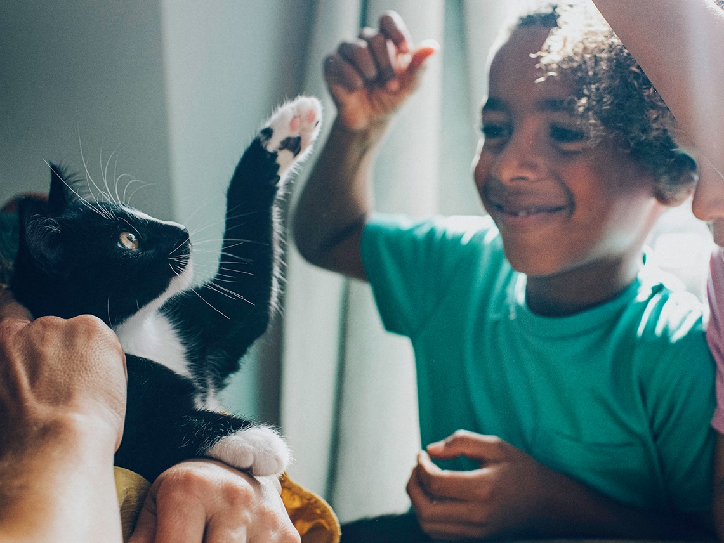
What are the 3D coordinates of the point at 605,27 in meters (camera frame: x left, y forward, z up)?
(-0.25, 0.76, 0.25)

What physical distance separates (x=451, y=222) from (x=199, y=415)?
0.47 meters

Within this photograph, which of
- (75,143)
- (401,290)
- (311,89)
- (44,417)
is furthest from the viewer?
(401,290)

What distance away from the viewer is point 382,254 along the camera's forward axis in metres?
0.90

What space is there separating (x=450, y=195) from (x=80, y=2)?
1.62 ft

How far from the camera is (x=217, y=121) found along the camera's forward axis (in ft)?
2.14

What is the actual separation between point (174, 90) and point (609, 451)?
1.90ft

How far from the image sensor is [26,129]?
584 mm

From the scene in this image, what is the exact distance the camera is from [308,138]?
0.68 m

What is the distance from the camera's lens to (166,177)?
62cm

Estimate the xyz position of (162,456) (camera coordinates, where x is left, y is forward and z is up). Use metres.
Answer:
(0.15, 0.56, -0.14)

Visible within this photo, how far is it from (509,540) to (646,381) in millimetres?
226

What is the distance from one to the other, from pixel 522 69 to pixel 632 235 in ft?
0.77

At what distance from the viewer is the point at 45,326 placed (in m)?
0.51

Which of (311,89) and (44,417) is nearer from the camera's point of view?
(44,417)

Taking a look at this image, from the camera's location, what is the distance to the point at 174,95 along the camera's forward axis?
0.62 m

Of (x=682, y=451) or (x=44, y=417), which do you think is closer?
(x=44, y=417)

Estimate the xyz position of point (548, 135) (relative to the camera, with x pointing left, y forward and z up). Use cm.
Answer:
(-21, 83, 15)

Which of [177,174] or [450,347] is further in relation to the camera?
[450,347]

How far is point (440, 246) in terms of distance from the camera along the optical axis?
0.95 meters

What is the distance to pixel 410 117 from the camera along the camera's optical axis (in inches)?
33.7

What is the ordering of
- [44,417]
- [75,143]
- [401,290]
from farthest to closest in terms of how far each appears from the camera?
[401,290] → [75,143] → [44,417]

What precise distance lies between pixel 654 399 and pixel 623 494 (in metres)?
0.12
